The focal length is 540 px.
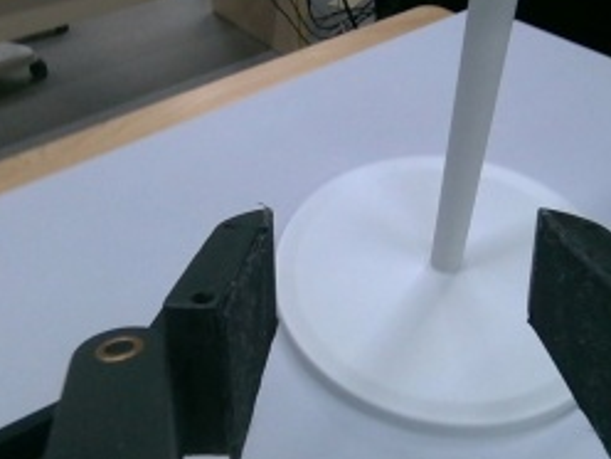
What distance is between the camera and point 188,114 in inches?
19.05

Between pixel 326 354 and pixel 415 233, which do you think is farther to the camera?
pixel 415 233

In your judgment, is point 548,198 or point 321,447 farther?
point 548,198

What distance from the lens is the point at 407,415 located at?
0.25 m

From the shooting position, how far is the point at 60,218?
384 mm

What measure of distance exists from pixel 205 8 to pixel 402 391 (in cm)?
214.5

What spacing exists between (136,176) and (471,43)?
0.28 metres

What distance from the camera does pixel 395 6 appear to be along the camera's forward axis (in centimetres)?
141.6

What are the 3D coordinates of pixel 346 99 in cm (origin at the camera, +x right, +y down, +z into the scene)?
(3.7, -11.6, 47.6)

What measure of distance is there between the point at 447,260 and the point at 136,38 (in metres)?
1.94

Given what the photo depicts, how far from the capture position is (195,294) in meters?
0.07

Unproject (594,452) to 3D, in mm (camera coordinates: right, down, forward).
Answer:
(137, 106, 243)

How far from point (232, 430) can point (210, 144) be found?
38.1 centimetres

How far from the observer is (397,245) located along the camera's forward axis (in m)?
0.34

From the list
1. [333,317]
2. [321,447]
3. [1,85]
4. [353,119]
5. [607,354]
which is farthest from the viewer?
[1,85]

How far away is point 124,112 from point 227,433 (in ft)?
5.55

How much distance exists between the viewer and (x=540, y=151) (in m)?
0.41

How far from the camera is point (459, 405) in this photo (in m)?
0.26

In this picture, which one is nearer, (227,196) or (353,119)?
(227,196)

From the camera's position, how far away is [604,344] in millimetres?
75

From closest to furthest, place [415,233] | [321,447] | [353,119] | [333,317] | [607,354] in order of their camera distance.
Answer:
[607,354]
[321,447]
[333,317]
[415,233]
[353,119]

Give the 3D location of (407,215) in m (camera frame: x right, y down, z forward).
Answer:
(0.069, -0.009, 0.357)
